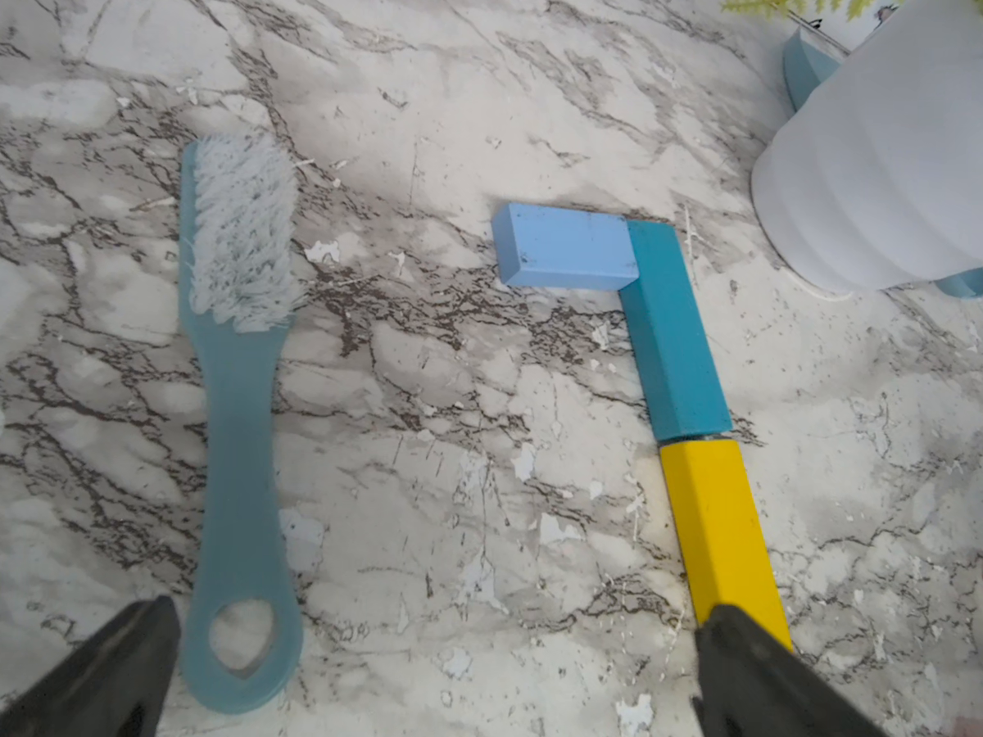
* **the white ribbed plant pot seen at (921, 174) sideways distance from gripper (centimetres):** 21 right
* **fingertips → the brush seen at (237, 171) (centimetres):** 14
* **gripper tip distance to the teal bar seen at (680, 382) (centimetres):** 17
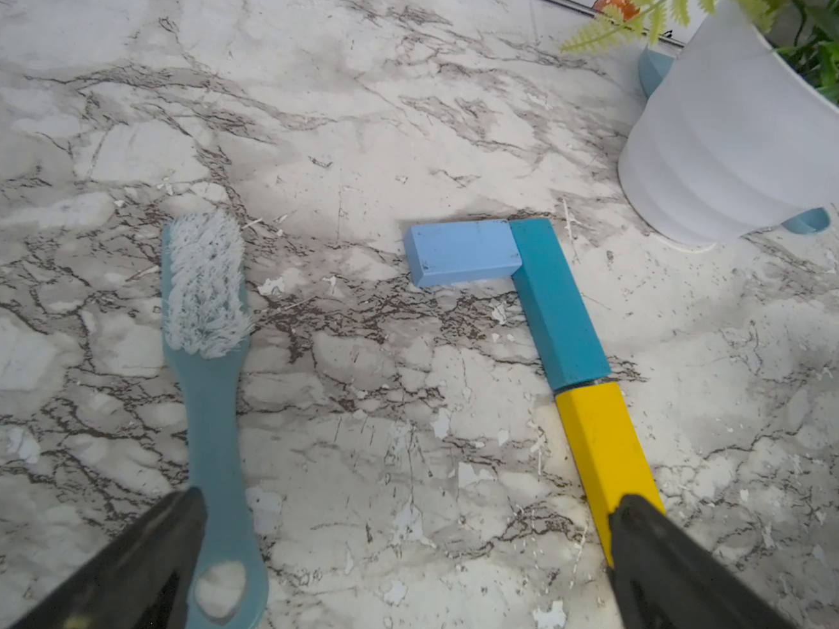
* **the brush sideways distance from gripper (centimetres):** 8 left
